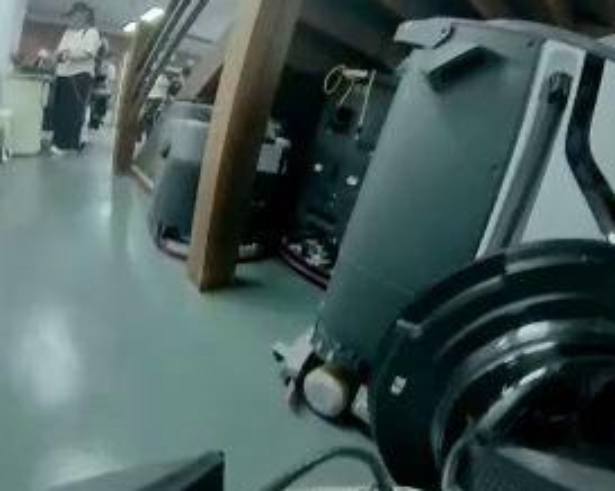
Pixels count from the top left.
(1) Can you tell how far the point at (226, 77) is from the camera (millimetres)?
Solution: roughly 1163mm
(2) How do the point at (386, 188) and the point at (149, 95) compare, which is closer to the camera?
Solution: the point at (386, 188)
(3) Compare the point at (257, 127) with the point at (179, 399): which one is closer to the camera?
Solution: the point at (179, 399)
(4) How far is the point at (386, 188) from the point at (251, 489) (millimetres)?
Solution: roughly 732mm
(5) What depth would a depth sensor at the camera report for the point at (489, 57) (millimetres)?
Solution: roughly 557mm
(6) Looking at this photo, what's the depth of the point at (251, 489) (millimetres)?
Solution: roughly 637mm
